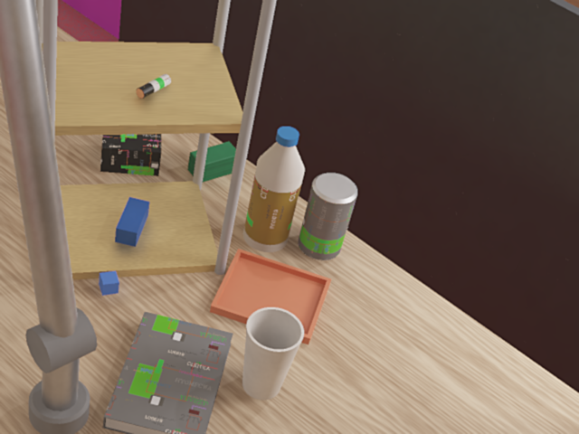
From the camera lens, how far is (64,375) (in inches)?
42.58

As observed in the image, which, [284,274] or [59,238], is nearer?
[59,238]

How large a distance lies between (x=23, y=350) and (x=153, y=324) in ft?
0.542

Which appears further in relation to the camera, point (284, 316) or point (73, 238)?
point (73, 238)

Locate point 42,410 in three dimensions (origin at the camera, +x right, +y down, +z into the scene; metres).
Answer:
(-0.285, 0.224, 1.119)

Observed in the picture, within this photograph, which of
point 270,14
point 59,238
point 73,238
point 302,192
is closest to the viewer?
point 59,238

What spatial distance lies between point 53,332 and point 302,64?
0.914 meters

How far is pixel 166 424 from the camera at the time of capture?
3.774 feet

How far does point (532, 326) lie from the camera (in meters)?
1.712

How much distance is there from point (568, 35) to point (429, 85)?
0.902ft

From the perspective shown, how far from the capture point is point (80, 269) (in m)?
1.321

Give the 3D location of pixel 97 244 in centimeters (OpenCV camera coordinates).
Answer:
(-27.1, 3.9, 136.3)

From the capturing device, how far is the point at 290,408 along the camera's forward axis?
122.9cm

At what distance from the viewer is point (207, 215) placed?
146.9 centimetres

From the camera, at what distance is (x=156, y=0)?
6.575 ft

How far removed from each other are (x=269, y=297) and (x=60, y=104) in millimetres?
400

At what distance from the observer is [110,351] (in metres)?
1.245
